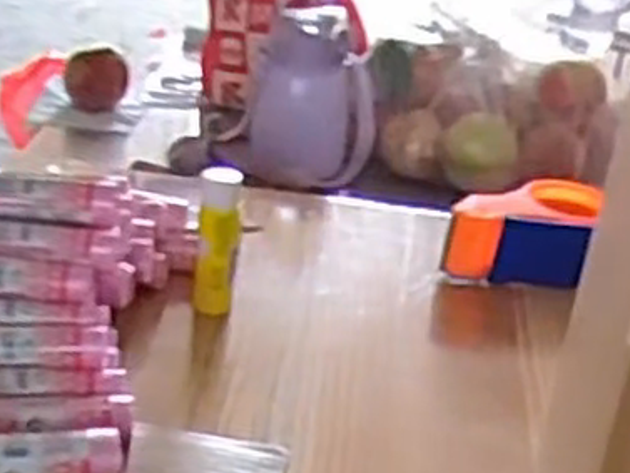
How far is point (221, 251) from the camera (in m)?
0.822
